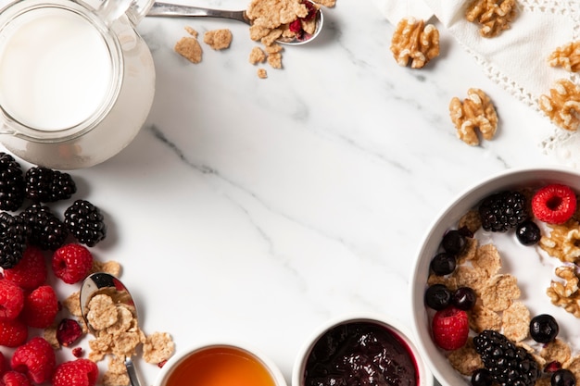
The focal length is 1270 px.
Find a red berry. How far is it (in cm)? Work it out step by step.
Location: (554, 204)
Opposite edges: (532, 208), (575, 199)
Size in the image = sqrt((575 - 532)^2 + (208 - 199)^2) = 44 px
Real size: about 2.3 cm
Distance from the camera = focal length * real size / size in the image = 1270 * 2.3 / 44 = 66.4 cm
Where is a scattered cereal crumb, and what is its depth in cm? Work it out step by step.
Location: (516, 321)
Opposite edges: (515, 341), (517, 302)
Size in the image = sqrt((517 - 515)^2 + (341 - 302)^2) = 39 px
Real size: about 2.1 cm
Distance from the camera = focal length * real size / size in the image = 1270 * 2.1 / 39 = 68.4 cm
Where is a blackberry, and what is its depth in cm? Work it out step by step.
Location: (48, 185)
Opposite edges: (26, 182), (76, 188)
Size in the image = sqrt((76 - 26)^2 + (188 - 182)^2) = 50 px
Real size: about 2.8 cm
Distance from the camera = focal length * real size / size in the image = 1270 * 2.8 / 50 = 71.1 cm
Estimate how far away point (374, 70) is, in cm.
70.6
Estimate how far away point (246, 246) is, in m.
0.704
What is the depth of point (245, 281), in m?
0.704
